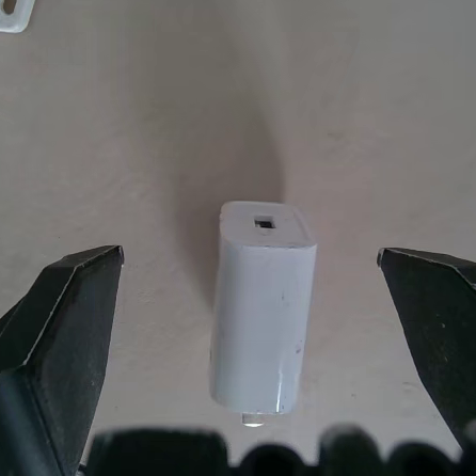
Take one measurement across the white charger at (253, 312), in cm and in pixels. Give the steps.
True size ≈ 2.5 cm
Endpoints: (215, 310), (309, 317)
Apparent size = √((309 - 215)² + (317 - 310)²) = 94 px
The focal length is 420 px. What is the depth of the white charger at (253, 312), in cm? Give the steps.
Distance = focal length · true size / apparent size = 420 · 2.5 / 94 = 11.2 cm
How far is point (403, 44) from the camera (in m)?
0.118
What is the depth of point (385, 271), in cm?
10.5
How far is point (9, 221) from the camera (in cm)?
14.2
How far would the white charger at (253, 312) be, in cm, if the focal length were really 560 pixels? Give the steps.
Distance = focal length · true size / apparent size = 560 · 2.5 / 94 = 14.9 cm
